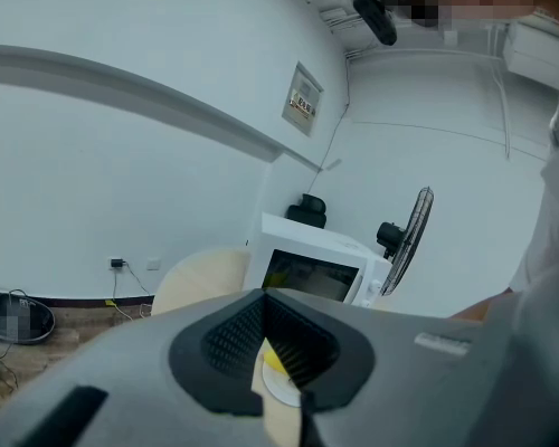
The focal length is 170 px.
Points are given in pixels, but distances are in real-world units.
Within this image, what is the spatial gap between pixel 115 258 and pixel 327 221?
1.93 m

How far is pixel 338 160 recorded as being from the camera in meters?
1.80

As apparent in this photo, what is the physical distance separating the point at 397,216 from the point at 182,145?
185.6 cm

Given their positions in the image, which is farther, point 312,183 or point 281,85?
point 312,183

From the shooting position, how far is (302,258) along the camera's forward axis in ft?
1.50

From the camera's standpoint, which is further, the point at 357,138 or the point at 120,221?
the point at 357,138

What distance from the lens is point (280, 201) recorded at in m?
1.59

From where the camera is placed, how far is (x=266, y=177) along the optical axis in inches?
57.56

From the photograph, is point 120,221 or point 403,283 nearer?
point 120,221

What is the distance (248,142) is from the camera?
1.20 metres

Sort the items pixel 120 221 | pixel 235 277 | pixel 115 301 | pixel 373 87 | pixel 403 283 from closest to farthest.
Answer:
pixel 235 277 → pixel 120 221 → pixel 115 301 → pixel 403 283 → pixel 373 87

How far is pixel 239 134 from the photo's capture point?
44.04 inches

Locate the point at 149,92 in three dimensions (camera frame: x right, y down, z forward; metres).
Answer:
(-0.690, -0.707, 0.591)

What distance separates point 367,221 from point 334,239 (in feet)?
4.07

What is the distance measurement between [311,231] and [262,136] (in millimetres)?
918

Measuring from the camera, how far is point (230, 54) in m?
0.69

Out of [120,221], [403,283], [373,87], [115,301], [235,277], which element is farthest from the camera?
[373,87]

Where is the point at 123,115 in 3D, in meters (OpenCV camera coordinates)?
(-0.806, -0.557, 0.556)

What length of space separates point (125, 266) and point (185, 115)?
3.466 feet

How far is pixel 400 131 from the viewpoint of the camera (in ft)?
4.57

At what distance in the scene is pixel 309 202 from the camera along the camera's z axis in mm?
1702

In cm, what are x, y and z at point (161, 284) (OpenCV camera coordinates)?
(-35.4, 19.5, 43.2)

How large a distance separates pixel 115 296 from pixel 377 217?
229.8cm
